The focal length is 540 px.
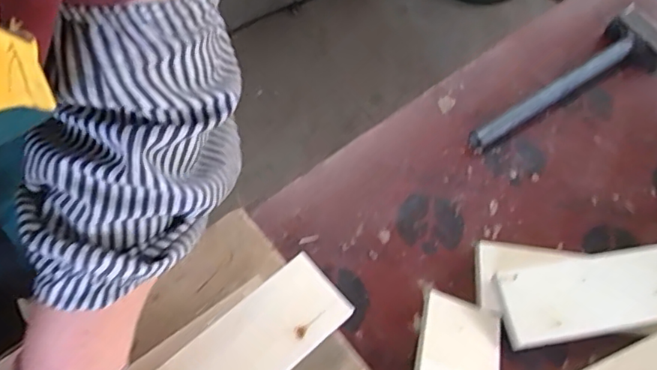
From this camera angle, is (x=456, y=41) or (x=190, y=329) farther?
(x=456, y=41)

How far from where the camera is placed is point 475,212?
0.57 m

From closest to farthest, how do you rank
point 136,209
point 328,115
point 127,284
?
1. point 136,209
2. point 127,284
3. point 328,115

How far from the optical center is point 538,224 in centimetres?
57.3

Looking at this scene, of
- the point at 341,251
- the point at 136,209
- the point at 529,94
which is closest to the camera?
the point at 136,209

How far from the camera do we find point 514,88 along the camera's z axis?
2.087ft

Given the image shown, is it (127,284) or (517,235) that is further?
(517,235)

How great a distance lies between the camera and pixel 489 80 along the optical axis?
2.116ft

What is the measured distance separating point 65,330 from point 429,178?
0.38 meters

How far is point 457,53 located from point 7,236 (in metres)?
1.35

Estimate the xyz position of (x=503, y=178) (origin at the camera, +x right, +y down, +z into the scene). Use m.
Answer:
(0.190, -0.007, 0.586)

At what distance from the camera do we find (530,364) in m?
0.51

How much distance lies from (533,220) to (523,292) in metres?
0.10

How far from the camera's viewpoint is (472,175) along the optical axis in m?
0.59

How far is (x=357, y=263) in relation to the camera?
544 millimetres

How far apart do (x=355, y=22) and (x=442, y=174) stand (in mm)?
1194

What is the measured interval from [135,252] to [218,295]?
0.20 m

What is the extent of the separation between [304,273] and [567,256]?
0.869ft

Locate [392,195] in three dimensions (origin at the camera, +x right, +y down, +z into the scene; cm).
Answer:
(6.9, 1.1, 58.1)

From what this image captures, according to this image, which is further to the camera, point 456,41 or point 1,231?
point 456,41

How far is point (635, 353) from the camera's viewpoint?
0.50 meters

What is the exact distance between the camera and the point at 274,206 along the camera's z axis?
569 mm

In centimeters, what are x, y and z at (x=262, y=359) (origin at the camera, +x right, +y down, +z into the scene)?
(-5.4, 14.2, 44.8)
